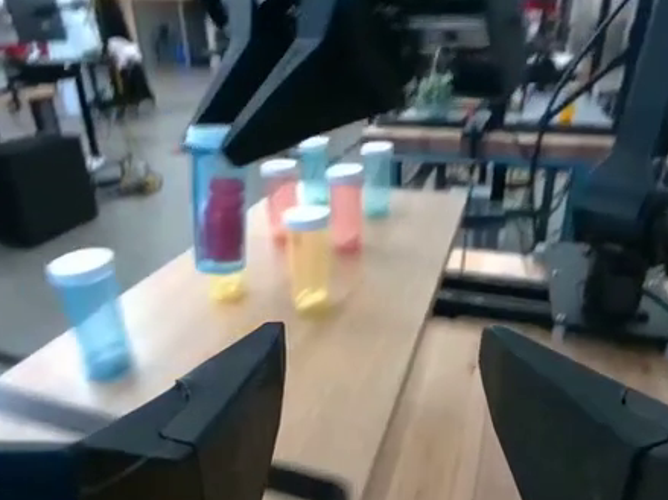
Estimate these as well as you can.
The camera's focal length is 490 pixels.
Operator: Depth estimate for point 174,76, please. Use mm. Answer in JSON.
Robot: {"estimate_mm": 5325}
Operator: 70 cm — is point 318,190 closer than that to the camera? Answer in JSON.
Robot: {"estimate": true}
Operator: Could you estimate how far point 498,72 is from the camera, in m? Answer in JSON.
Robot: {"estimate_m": 0.212}
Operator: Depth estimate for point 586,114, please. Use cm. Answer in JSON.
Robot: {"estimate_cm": 155.6}
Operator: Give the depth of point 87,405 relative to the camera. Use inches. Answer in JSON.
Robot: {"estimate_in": 8.9}
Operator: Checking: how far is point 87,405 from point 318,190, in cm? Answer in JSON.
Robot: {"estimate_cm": 28.1}
